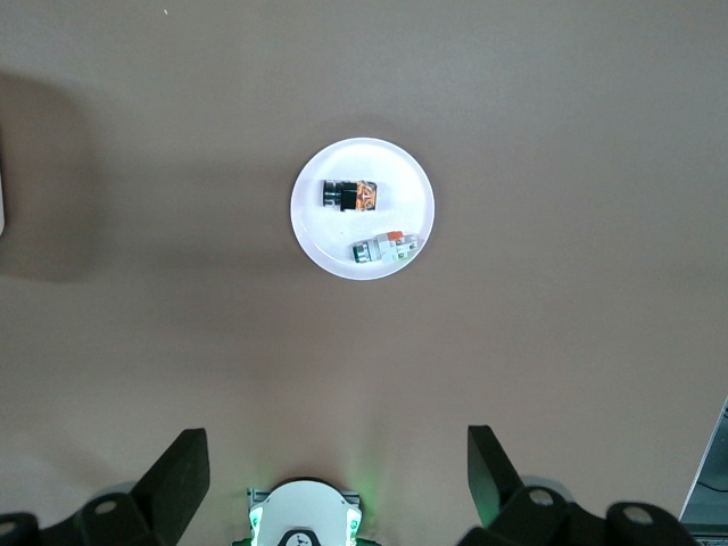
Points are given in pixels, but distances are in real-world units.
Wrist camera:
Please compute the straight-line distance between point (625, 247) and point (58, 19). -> Approx. 76.4 centimeters
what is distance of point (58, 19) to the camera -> Approx. 49.7 centimeters
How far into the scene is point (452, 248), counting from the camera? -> Approx. 60.5 centimeters
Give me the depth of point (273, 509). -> Approx. 70.3 centimeters
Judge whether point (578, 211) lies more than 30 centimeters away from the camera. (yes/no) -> Yes
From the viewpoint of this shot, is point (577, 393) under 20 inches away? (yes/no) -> No
